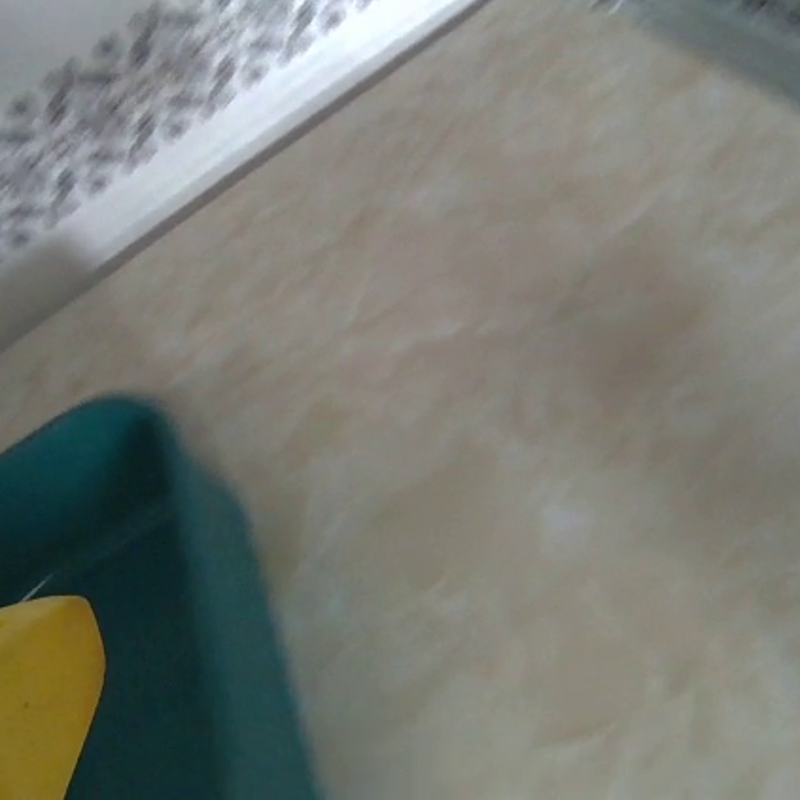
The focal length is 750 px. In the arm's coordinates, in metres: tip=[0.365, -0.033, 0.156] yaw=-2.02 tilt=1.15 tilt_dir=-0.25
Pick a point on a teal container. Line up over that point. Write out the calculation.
Teal container: pixel (97, 511)
Spot straight below the gripper: (691, 787)
Offset right in the image ~ -0.226 m
Offset up in the image ~ 0.113 m
Image right, in the arm's axes = (cos(yaw), sin(yaw)) = (cos(-2.02), sin(-2.02)) = (-0.434, -0.901)
Image up, in the arm's axes = (-sin(yaw), cos(yaw)) = (0.901, -0.434)
Move = offset right * image right + offset up * image up = -0.226 * (-0.434, -0.901) + 0.113 * (0.901, -0.434) = (0.200, 0.155) m
New position = tip + move = (0.365, -0.033) + (0.200, 0.155) = (0.565, 0.122) m
Length of the move = sqrt(0.200**2 + 0.155**2) = 0.253 m
Lined up before moving (within 0.02 m)? 0.253 >= 0.02, so no
